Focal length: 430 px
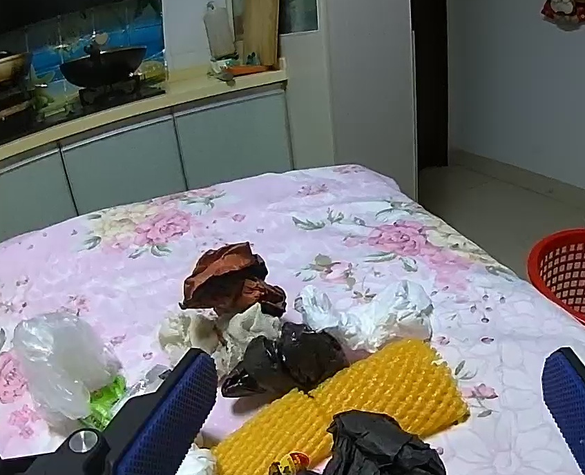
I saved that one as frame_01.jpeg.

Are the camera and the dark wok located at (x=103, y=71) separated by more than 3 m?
No.
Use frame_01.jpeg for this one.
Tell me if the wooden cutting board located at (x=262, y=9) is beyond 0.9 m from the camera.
Yes.
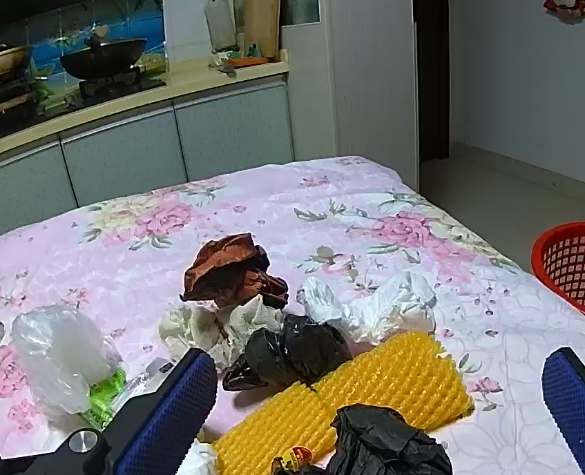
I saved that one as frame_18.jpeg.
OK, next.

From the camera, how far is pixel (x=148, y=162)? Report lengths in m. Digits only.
1.24
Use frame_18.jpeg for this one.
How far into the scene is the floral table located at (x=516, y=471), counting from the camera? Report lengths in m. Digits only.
0.18
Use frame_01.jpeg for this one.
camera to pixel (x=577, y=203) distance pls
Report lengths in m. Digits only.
1.87
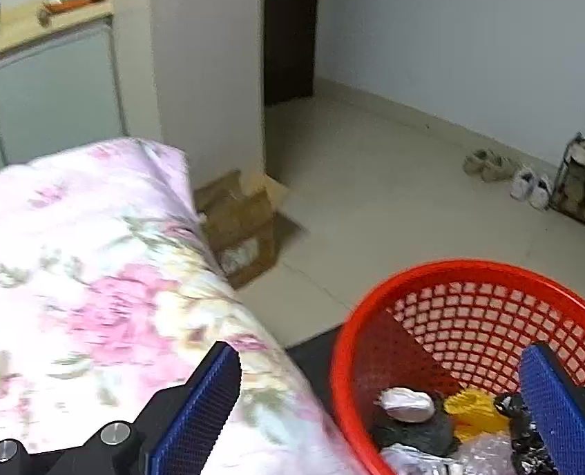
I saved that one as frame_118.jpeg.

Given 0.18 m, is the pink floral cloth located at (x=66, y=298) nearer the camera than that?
No.
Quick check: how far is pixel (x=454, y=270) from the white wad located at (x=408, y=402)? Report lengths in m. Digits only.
0.11
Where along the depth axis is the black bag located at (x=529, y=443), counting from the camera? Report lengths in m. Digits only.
0.24
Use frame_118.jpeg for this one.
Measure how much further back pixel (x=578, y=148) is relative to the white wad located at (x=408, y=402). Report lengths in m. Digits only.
1.01
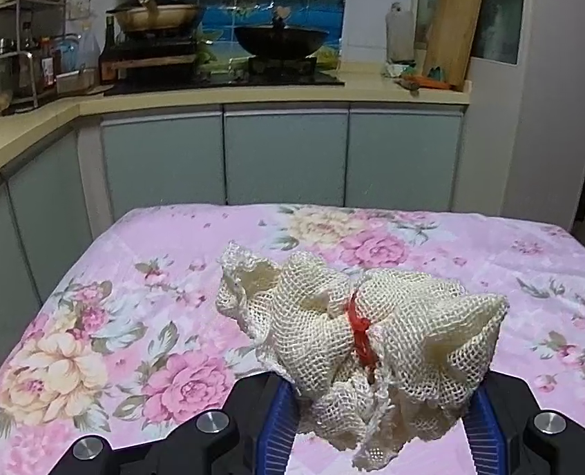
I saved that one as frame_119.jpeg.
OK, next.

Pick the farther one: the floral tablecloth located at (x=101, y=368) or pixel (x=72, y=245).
pixel (x=72, y=245)
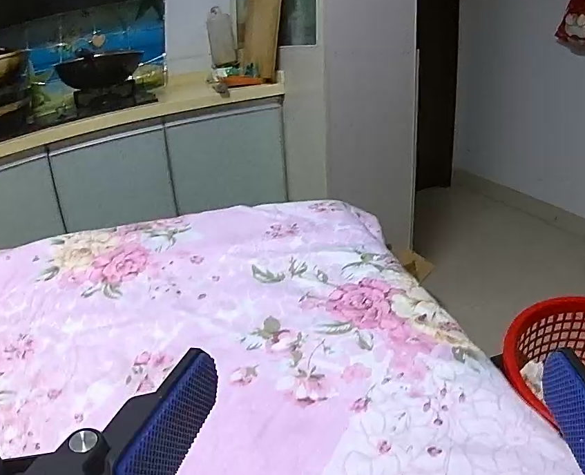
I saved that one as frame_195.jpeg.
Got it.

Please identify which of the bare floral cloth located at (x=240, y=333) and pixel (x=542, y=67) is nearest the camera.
bare floral cloth located at (x=240, y=333)
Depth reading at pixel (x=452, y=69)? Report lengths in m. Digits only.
2.28
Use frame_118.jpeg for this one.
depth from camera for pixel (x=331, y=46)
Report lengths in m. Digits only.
2.27
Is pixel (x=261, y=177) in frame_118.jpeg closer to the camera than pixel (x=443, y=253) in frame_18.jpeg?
No.
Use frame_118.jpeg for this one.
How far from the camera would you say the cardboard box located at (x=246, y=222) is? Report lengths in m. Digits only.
1.12
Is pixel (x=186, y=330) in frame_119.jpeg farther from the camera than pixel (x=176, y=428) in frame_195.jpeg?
Yes.
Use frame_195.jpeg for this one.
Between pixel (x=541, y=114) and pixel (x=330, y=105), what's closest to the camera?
pixel (x=330, y=105)
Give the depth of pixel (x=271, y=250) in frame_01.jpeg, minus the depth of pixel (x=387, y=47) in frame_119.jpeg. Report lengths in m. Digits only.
-1.16
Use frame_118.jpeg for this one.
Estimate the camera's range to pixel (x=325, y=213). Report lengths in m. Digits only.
1.49
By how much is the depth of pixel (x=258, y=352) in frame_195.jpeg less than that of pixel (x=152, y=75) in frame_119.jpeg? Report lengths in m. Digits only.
0.92
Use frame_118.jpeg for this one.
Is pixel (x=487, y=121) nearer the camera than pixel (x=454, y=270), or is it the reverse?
pixel (x=454, y=270)
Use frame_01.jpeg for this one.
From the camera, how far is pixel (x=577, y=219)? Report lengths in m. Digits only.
1.73
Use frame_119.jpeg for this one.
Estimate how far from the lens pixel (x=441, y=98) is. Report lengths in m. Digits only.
1.20
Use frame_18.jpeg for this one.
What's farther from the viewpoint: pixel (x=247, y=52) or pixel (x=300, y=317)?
pixel (x=247, y=52)
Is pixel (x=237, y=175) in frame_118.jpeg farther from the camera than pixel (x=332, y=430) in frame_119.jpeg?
Yes.
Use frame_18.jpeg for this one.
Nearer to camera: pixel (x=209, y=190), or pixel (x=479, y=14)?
pixel (x=209, y=190)
